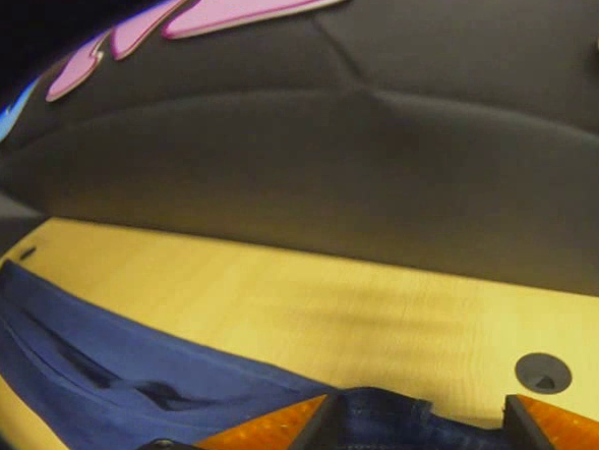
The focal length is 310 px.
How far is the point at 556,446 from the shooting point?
47 millimetres

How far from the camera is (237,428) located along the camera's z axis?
0.333 ft

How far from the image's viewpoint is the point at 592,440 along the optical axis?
4.0 centimetres

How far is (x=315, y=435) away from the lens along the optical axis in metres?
0.096

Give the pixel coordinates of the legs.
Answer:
(104, 364)

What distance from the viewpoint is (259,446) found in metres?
0.085

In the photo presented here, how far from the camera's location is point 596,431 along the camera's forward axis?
0.043m

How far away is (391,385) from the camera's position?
0.741ft

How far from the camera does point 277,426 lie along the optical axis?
0.339 ft
